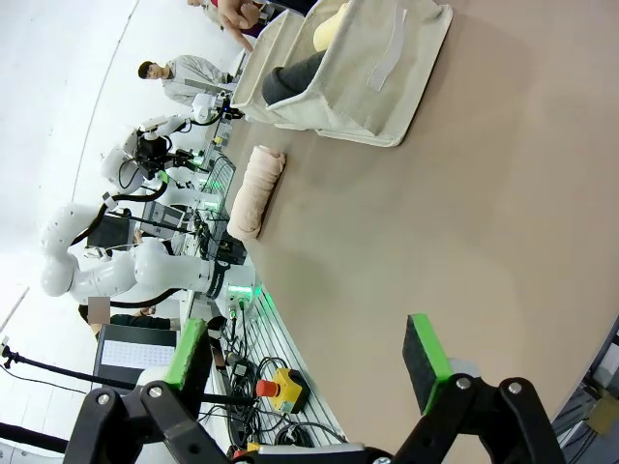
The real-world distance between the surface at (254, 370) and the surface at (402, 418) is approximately 76.8 centimetres.
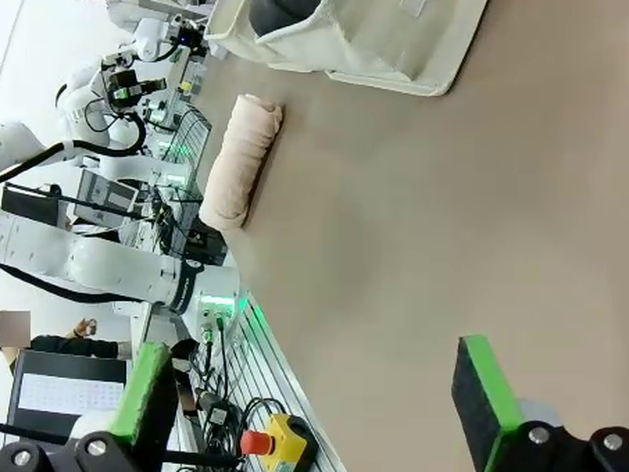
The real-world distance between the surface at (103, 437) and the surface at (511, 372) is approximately 26.2 centimetres.
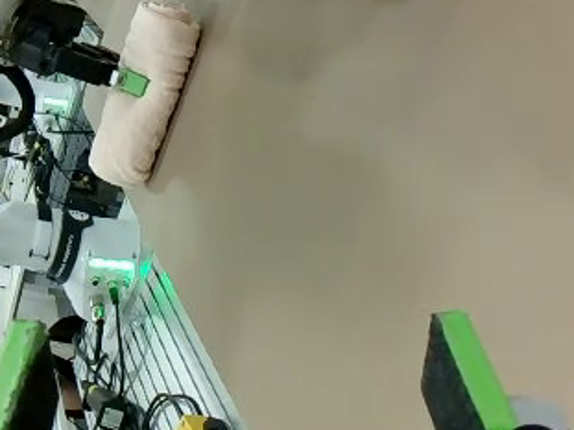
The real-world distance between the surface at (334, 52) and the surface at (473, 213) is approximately 20.2 centimetres.
